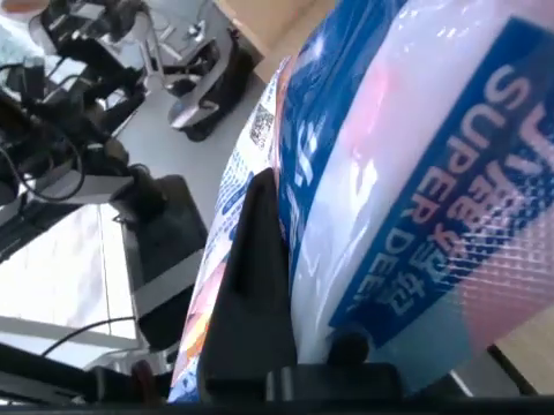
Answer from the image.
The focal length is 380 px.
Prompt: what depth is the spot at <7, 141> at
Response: I'd estimate 45.4 centimeters.

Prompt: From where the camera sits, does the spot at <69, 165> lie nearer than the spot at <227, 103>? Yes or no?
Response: yes

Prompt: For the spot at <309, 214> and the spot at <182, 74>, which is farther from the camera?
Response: The spot at <182, 74> is further.

